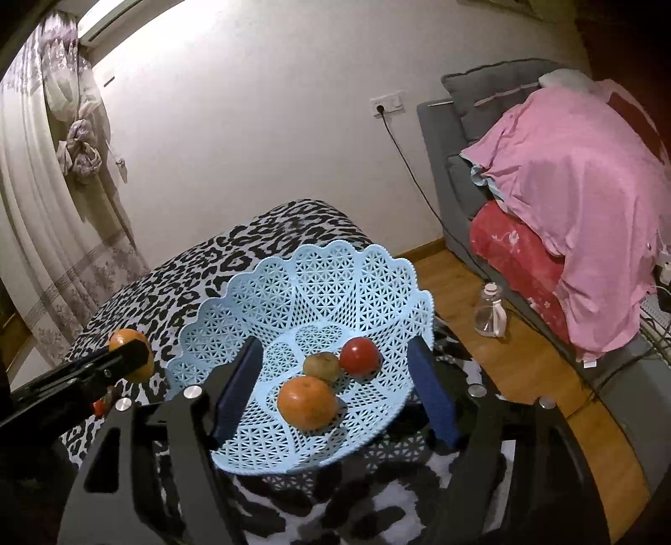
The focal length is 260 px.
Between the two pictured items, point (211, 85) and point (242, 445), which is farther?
point (211, 85)

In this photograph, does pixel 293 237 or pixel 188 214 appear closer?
pixel 293 237

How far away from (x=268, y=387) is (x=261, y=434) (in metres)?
0.050

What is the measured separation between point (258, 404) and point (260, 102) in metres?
1.251

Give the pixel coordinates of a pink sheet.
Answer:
(579, 176)

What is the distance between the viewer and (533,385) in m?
0.652

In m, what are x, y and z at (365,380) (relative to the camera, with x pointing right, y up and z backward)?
(0.025, -0.080, -0.184)

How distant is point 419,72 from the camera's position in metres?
1.000

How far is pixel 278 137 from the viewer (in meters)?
1.085

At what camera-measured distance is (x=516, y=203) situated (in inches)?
31.25

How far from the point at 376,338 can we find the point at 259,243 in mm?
326

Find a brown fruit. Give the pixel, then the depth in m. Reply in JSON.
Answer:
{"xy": [321, 365], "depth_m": 0.180}

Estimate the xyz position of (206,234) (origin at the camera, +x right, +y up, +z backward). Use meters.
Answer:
(-0.669, 0.211, -1.238)

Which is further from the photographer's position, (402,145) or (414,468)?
(402,145)

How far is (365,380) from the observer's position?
0.603 feet

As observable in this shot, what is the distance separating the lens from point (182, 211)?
3.801ft

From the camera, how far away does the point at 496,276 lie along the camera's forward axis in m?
1.021

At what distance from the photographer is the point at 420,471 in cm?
11.1

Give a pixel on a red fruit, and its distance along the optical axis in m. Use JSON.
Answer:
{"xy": [358, 355], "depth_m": 0.178}

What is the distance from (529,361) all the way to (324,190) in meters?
1.205
